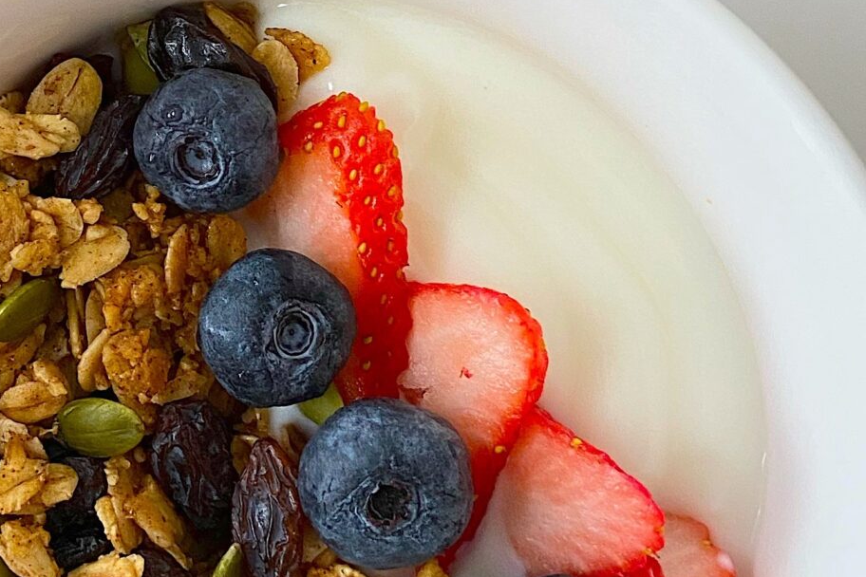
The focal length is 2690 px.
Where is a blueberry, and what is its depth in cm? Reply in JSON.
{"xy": [386, 484], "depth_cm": 26.7}
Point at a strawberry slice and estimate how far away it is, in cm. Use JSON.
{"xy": [348, 226], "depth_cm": 28.3}
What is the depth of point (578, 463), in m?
0.275
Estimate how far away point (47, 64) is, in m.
0.293
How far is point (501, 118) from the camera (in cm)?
28.9
